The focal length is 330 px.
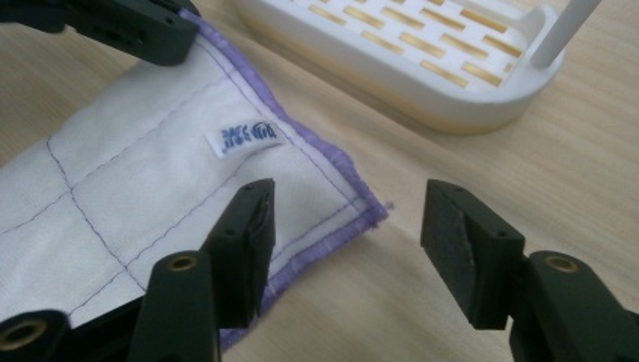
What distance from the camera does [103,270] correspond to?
0.13m

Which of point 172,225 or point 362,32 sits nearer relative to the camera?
point 172,225

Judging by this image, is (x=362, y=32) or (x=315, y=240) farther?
(x=362, y=32)

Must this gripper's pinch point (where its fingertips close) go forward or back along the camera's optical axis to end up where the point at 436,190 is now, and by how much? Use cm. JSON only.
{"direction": "back", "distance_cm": 2.4}

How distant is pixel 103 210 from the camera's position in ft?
0.45

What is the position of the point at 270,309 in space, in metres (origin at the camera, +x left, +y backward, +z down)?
(0.019, -0.128, 0.050)

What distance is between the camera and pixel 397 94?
0.466 ft

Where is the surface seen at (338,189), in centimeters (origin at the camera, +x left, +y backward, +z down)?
(-0.7, -11.2, 0.3)

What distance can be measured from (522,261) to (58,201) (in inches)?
7.26

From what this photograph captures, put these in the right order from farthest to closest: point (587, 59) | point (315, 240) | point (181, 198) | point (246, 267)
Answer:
1. point (587, 59)
2. point (181, 198)
3. point (315, 240)
4. point (246, 267)

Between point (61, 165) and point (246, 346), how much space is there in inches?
4.85

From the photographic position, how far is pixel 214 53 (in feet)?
0.45

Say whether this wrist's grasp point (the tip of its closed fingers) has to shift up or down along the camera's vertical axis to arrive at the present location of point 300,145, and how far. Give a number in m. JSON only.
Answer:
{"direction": "up", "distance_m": 0.020}

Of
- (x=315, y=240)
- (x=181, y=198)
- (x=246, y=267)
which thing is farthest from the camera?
(x=181, y=198)

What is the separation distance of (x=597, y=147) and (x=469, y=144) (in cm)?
5.2

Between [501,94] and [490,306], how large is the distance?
3.31 inches

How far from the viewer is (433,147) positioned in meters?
0.14

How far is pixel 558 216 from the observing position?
0.422 ft

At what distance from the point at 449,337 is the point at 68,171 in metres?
0.18

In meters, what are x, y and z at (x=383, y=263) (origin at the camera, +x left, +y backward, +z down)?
(-0.026, -0.129, 0.033)

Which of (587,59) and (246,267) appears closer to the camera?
(246,267)

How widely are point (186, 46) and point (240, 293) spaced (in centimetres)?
10.1

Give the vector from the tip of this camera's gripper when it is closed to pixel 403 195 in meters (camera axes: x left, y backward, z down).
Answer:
(-0.027, -0.026, 0.000)

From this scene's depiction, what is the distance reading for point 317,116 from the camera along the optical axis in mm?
155

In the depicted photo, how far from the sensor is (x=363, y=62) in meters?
0.14

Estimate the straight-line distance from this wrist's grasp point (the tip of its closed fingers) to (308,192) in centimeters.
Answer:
1.3

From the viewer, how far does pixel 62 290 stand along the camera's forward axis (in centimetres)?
13.7
